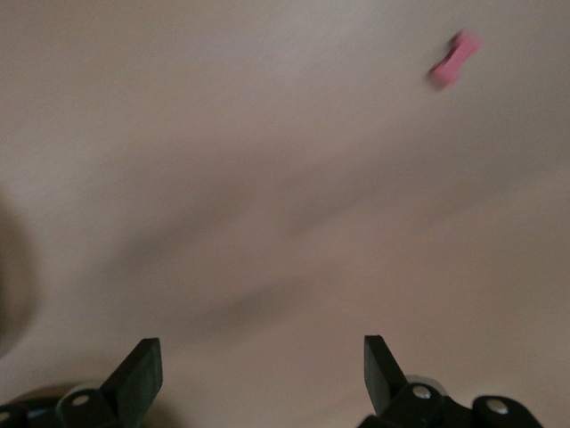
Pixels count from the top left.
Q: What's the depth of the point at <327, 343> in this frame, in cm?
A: 29.3 cm
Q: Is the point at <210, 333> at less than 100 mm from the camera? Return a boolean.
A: False
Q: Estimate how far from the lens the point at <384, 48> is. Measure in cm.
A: 22.7 cm
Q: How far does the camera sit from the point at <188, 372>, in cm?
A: 28.6 cm
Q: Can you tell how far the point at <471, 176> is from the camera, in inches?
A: 10.2 in
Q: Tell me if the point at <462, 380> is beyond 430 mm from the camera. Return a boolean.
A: False
